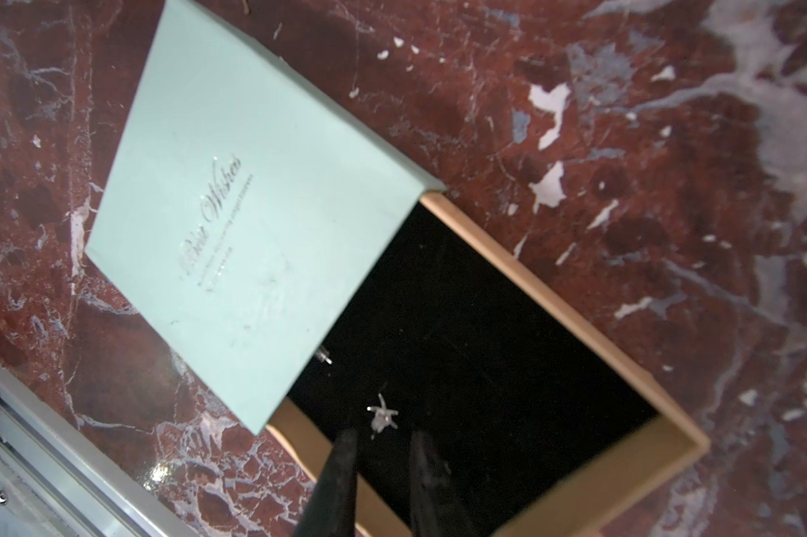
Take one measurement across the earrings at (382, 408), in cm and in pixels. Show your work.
Real size ≈ 1.1 cm
Edges: (379, 393), (386, 428)
Size in pixels = √((386 − 379)² + (428 − 393)²) = 36 px
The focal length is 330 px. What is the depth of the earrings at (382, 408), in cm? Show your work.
Distance from the camera = focal length × real size ÷ size in pixels = 330 × 1.1 ÷ 36 = 10.1 cm
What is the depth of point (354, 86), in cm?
11.5
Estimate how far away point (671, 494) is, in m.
0.10
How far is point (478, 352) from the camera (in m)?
0.10
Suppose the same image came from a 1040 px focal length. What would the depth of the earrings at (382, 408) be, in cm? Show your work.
Distance from the camera = focal length × real size ÷ size in pixels = 1040 × 1.1 ÷ 36 = 31.8 cm
